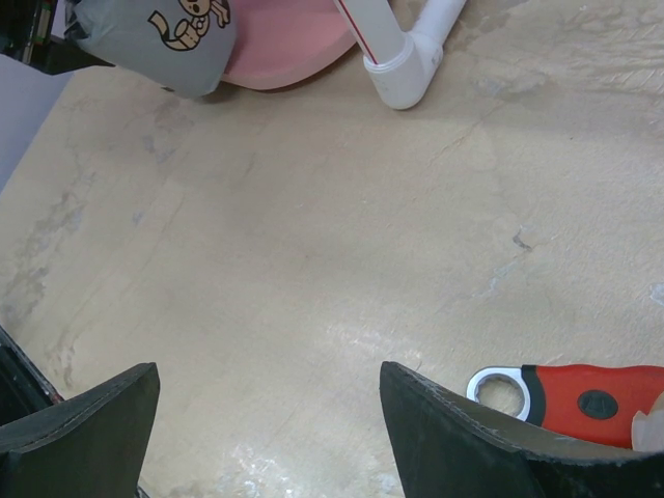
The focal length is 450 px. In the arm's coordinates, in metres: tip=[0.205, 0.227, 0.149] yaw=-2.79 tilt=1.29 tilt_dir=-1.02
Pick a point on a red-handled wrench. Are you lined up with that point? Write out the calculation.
Red-handled wrench: at (583, 398)
Where the gripper would land, going straight down: (402, 419)
Offset right in the image ≈ 0.087 m
Offset up in the image ≈ -0.001 m
Image right, in the arm's axes = (cos(yaw), sin(yaw)) = (cos(-2.79), sin(-2.79)) = (-0.939, -0.344)
Image up, in the arm's axes = (-sin(yaw), cos(yaw)) = (0.344, -0.939)
Move = offset right × image right + offset up × image up = 0.087 × (-0.939, -0.344) + (-0.001) × (0.344, -0.939) = (-0.082, -0.029) m
Target = tip + move = (0.205, 0.227) + (-0.082, -0.029) = (0.123, 0.198) m
Distance to move = √((-0.082)² + (-0.029)²) = 0.087 m
Lined up (within 0.02 m)? 0.087 ≥ 0.02, so no
